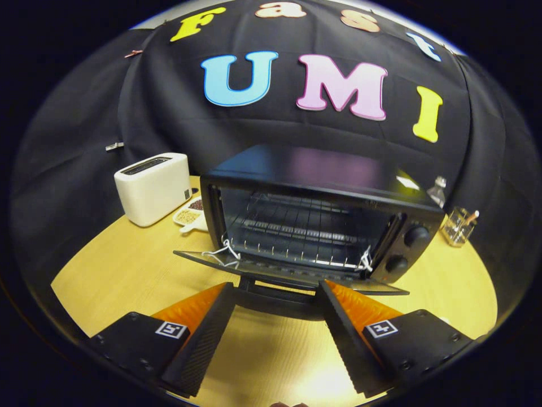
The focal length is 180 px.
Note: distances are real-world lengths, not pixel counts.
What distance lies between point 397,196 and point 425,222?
0.202 feet

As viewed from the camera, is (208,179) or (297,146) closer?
(208,179)

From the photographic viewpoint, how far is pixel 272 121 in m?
0.649

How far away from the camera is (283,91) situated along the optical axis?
0.585m

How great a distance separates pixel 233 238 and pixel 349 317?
27.2 centimetres

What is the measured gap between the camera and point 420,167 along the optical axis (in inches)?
24.59

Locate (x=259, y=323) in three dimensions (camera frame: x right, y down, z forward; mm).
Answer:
(-18, 201, 217)

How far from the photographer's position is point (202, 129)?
680 mm

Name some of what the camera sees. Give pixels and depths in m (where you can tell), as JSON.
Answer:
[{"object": "pale wood-grain counter", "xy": [136, 265], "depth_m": 0.296}, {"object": "toaster oven", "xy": [322, 215], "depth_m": 0.384}, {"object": "clear container", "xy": [459, 226]}, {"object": "small bottle", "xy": [437, 191]}, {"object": "wire rack", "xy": [300, 232]}, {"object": "oven door", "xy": [283, 274]}]

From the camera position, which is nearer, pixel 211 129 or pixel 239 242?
pixel 239 242

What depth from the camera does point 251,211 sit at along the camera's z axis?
383 mm

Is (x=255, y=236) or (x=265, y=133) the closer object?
(x=255, y=236)

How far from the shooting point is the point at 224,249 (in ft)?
0.970

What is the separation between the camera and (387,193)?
0.190m

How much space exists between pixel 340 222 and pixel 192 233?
1.094 feet

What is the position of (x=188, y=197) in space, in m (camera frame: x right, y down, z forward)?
(-0.249, -0.022, 0.519)

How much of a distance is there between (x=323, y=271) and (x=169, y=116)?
2.855 feet

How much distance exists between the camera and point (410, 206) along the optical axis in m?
0.173
